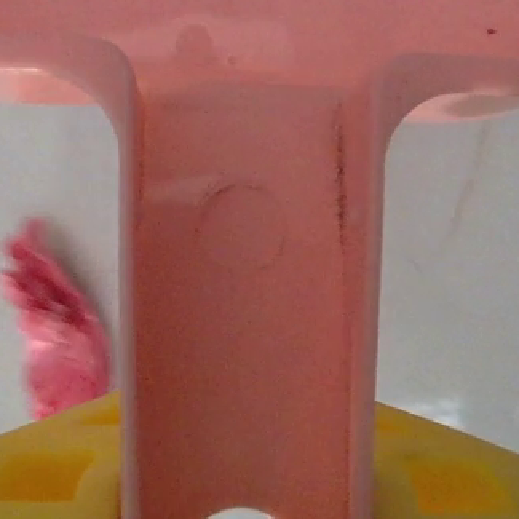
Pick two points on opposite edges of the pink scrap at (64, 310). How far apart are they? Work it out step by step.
Actual size ~ 3.0 cm
Opposite edges: (19, 322), (97, 303)
Size in the image = sqrt((97 - 19)**2 + (322 - 303)**2) = 80 px
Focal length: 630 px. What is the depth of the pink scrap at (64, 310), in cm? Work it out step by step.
Distance = focal length * actual size / size in the image = 630 * 3.0 / 80 = 23.6 cm
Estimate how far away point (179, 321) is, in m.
0.07
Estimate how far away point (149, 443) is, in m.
0.07
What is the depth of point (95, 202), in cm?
24.7
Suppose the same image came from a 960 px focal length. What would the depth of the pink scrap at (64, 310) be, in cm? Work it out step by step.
Distance = focal length * actual size / size in the image = 960 * 3.0 / 80 = 36.0 cm
